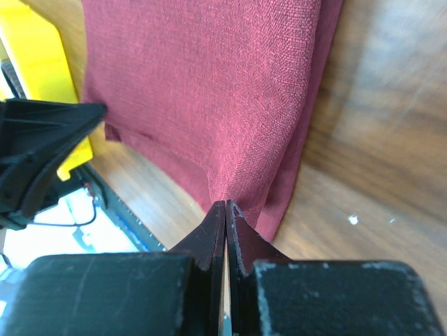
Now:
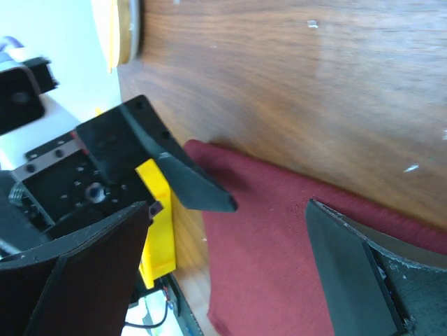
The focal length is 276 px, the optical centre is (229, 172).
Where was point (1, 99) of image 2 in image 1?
out of view
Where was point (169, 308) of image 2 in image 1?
[97, 207]
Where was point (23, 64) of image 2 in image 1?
out of view
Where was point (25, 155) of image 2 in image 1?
out of view
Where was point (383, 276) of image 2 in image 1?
on the gripper
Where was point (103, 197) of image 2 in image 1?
out of view
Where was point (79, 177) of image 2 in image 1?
out of view
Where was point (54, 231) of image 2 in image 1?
out of view
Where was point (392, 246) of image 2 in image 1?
on the gripper
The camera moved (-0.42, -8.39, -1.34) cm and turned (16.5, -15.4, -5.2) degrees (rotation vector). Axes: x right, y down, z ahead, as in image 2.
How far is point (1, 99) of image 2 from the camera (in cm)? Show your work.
Match in image 1: out of view, so can't triangulate
Depth ~ 17.3 cm
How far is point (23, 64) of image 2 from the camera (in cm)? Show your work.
Match in image 1: out of view, so can't triangulate
Depth ~ 17.3 cm
